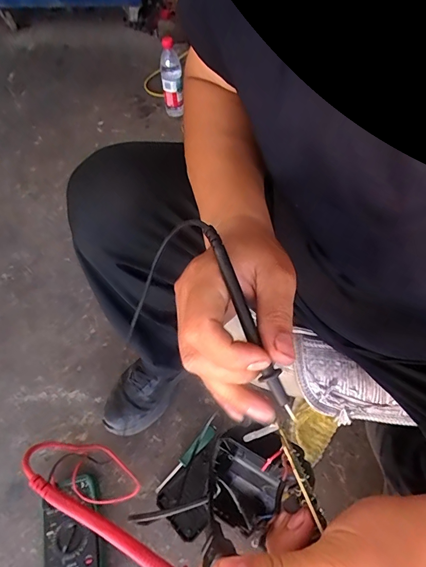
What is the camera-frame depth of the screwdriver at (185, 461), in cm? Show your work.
Opposite edges: (212, 421), (157, 493)
Actual size across the view ~ 17.0 cm
Apparent size = sqrt((212 - 157)**2 + (493 - 421)**2) = 91 px
Focal length ~ 370 px
Depth = focal length * actual size / apparent size = 370 * 17.0 / 91 = 69.1 cm
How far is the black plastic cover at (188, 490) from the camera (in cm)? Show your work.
Opposite edges: (213, 437), (184, 541)
Actual size across the view ~ 19.5 cm
Apparent size = sqrt((213 - 184)**2 + (541 - 437)**2) = 108 px
Depth = focal length * actual size / apparent size = 370 * 19.5 / 108 = 66.8 cm
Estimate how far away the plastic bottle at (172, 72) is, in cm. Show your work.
Opposite edges: (170, 35), (171, 117)
Actual size across the view ~ 25.3 cm
Apparent size = sqrt((171 - 170)**2 + (117 - 35)**2) = 82 px
Depth = focal length * actual size / apparent size = 370 * 25.3 / 82 = 114.2 cm
